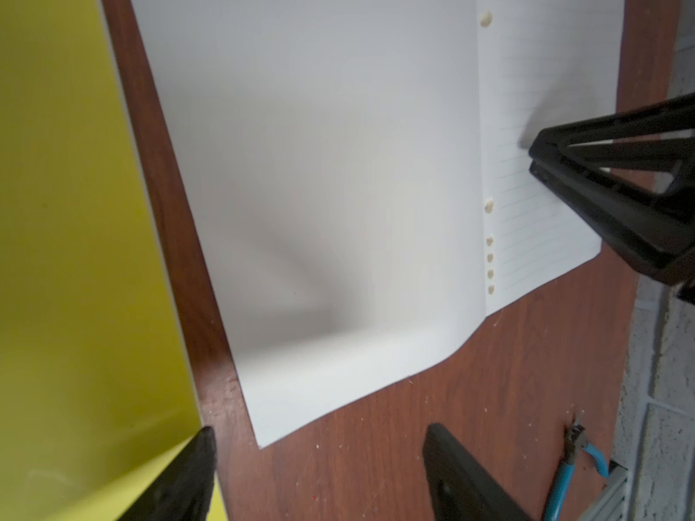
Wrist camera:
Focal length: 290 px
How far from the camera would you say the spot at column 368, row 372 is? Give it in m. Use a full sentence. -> In this image, the depth of the spot at column 368, row 372 is roughly 0.148 meters.
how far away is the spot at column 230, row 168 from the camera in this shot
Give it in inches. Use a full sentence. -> The spot at column 230, row 168 has a depth from the camera of 3.9 inches.
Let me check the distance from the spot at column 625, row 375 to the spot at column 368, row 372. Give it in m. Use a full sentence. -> The distance of the spot at column 625, row 375 from the spot at column 368, row 372 is about 0.448 meters.
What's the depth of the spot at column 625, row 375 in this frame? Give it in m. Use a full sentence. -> The spot at column 625, row 375 sits 0.409 meters from the camera.
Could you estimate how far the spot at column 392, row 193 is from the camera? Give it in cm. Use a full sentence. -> Looking through the camera, the spot at column 392, row 193 is about 13.7 centimeters away.
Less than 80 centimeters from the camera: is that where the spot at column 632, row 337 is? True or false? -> True.
